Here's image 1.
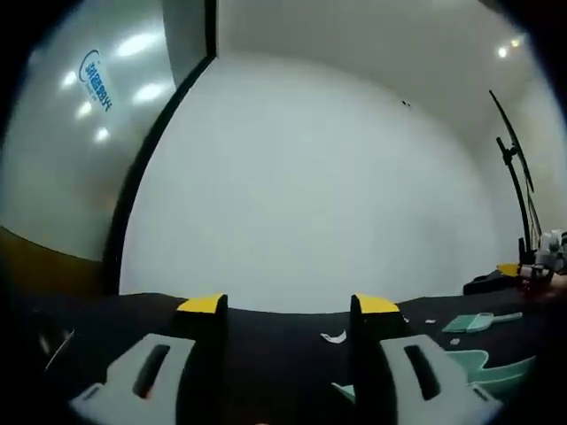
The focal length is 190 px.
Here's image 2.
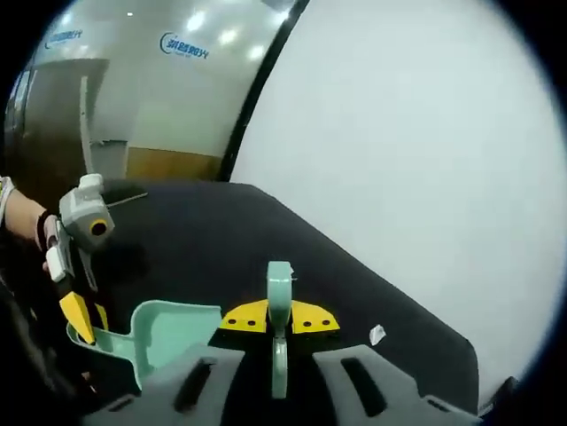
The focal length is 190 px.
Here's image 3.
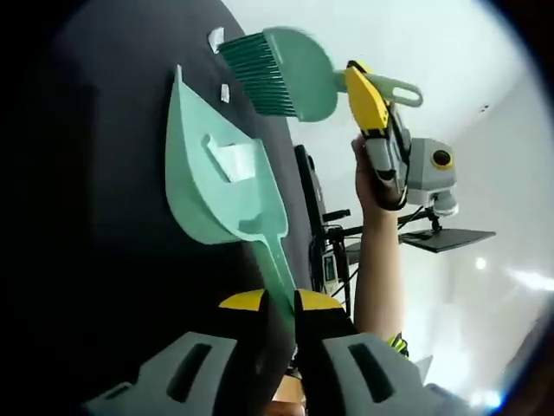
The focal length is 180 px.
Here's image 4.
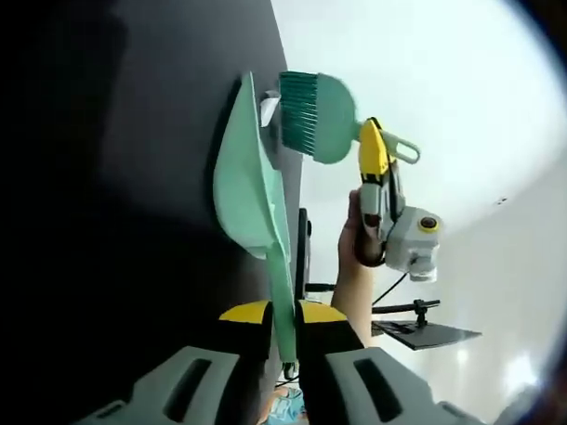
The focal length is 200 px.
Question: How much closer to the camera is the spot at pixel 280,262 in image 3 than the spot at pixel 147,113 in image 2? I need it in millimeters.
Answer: 437 millimeters.

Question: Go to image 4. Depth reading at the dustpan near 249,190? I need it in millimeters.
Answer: ~104 millimeters.

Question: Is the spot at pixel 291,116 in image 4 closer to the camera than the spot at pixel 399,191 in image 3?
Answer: No.

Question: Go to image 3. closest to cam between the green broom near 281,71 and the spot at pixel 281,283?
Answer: The spot at pixel 281,283.

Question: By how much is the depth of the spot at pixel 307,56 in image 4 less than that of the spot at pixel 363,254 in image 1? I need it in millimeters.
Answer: 344 millimeters.

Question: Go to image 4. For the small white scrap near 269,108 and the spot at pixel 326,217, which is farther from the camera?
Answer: The spot at pixel 326,217.

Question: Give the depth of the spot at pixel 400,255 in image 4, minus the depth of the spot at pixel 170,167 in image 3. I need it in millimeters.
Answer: 118 millimeters.

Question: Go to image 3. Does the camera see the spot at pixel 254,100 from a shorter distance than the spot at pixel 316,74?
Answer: No.

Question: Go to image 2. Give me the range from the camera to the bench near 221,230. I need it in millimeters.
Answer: ~431 millimeters.

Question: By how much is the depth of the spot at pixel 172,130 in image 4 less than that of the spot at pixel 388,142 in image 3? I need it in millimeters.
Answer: 65 millimeters.

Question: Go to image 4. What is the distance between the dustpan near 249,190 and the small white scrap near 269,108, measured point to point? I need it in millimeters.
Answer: ~140 millimeters.

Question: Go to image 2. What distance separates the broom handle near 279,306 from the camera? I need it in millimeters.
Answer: ~79 millimeters.

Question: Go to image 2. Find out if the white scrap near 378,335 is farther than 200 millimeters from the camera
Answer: Yes.

